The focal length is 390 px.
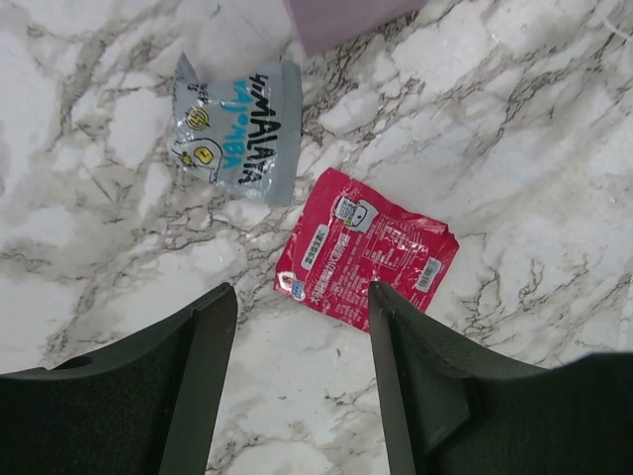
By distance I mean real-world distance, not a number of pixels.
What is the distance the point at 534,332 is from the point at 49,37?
0.39 metres

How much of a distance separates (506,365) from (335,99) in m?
0.21

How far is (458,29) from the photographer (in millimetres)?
235

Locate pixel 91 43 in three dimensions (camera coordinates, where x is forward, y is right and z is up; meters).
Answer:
(0.261, -0.156, 0.136)

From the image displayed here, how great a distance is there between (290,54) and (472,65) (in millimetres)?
114

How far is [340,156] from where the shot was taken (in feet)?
0.83

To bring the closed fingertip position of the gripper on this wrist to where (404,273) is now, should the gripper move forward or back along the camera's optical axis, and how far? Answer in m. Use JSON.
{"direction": "forward", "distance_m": 0.102}

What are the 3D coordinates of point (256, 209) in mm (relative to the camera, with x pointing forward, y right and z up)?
(266, -43, 23)

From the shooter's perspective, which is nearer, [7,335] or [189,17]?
[189,17]

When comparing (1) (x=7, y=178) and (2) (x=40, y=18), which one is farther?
(1) (x=7, y=178)

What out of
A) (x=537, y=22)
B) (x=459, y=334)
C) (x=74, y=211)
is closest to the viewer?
(x=459, y=334)

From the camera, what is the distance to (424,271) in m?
0.25

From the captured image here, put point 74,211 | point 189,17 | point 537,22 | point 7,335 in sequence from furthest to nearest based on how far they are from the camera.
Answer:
point 7,335
point 74,211
point 189,17
point 537,22

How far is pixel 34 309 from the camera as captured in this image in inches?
11.68

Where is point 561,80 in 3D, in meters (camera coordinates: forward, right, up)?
(0.233, 0.147, 0.099)

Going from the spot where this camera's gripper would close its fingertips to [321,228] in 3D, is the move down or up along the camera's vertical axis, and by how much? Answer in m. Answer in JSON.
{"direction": "up", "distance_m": 0.028}

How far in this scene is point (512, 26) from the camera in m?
0.23

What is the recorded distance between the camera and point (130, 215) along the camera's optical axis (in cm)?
27.6

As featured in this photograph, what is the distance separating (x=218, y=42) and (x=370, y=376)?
250mm

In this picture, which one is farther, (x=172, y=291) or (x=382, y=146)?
(x=172, y=291)

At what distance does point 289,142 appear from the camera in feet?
0.81

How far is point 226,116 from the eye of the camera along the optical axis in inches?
8.81

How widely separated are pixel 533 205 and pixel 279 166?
165 millimetres

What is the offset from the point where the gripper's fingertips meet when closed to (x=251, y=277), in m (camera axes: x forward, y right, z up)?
(0.125, -0.041, -0.006)

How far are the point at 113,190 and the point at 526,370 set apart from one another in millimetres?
285

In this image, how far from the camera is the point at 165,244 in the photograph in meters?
0.28

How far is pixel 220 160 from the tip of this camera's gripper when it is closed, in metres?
0.12
